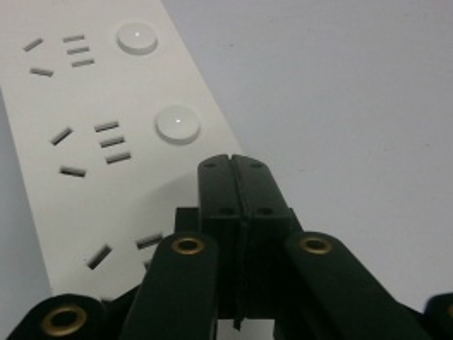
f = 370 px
If this photo were printed mirror-reversed across a two-page spread, which page would the white power strip at (88, 129) be on, right or left? right
If the wrist camera were aimed at the round button at (177, 124), which way should it pan to aim at the white power strip at (88, 129), right or left? left
